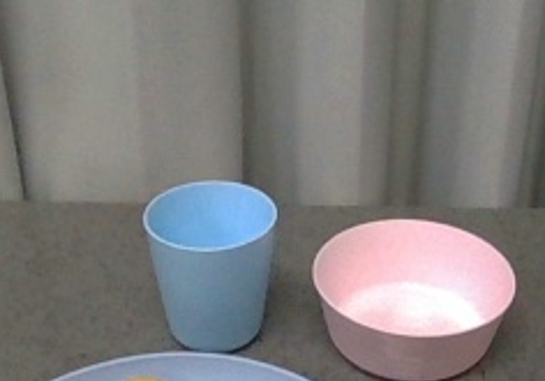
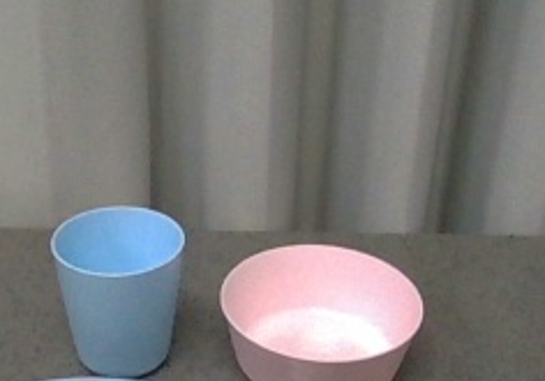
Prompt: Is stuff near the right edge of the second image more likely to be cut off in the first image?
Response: yes

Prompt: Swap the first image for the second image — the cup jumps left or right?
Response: left

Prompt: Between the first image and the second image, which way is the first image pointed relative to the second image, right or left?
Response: left

